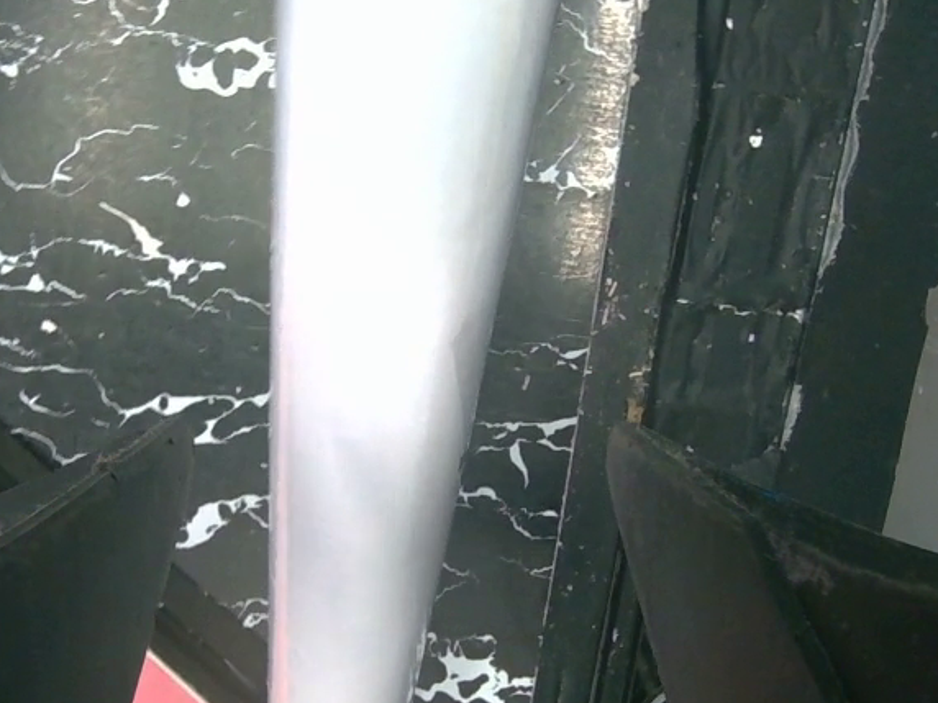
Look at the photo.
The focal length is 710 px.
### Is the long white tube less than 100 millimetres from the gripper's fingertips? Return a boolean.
True

